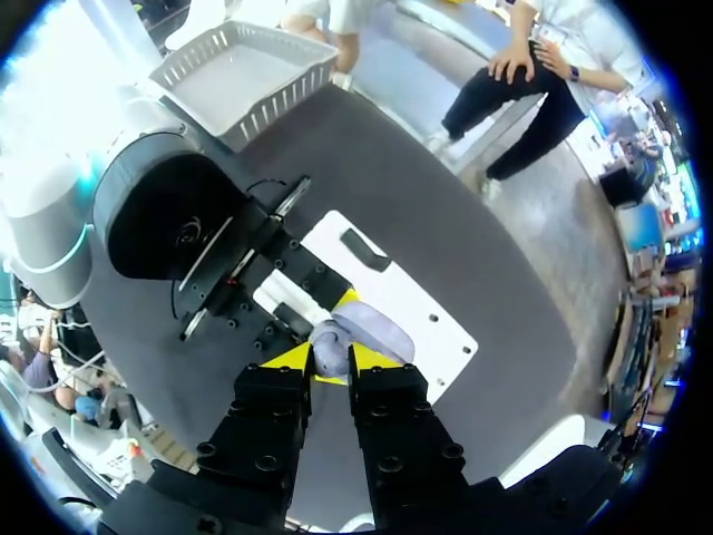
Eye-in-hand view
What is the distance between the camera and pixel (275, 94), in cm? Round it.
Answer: 25 cm.
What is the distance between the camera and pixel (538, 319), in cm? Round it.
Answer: 31 cm.
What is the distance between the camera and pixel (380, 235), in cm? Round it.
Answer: 31 cm.
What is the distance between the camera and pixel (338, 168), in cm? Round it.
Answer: 31 cm.
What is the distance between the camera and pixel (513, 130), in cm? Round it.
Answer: 116 cm.
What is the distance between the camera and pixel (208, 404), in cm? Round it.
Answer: 26 cm.
